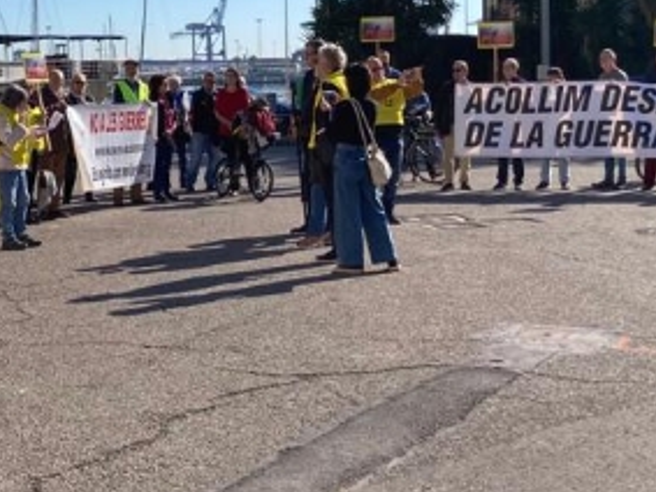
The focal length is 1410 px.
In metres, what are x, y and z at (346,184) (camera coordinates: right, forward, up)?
(0.15, 11.83, 0.51)

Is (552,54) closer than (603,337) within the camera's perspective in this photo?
No

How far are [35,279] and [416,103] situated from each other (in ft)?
31.6

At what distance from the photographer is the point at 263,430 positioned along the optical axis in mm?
7075

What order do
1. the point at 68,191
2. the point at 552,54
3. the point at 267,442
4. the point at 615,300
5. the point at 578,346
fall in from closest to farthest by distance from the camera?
the point at 267,442
the point at 578,346
the point at 615,300
the point at 68,191
the point at 552,54

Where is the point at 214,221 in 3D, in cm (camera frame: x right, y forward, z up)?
(-131, 1623, 28)

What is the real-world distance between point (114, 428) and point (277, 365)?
5.26 feet

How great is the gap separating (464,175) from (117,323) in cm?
1095

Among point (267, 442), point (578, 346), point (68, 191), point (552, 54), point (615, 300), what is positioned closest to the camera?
point (267, 442)

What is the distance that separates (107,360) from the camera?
8.67 metres

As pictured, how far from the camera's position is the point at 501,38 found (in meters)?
31.5

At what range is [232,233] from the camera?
591 inches

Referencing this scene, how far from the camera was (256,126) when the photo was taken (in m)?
19.3

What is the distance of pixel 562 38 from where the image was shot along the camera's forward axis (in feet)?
169

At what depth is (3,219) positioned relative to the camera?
548 inches

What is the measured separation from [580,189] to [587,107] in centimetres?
115

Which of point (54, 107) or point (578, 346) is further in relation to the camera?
point (54, 107)

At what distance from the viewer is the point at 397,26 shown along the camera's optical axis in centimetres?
4669

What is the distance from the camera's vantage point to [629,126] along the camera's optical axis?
1976 centimetres

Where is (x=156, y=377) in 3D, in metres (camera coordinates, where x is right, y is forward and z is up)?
(-1.01, 8.22, -0.77)

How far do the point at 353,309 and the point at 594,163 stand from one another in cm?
1580

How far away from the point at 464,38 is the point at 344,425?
111 ft

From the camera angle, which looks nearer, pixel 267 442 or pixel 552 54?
pixel 267 442
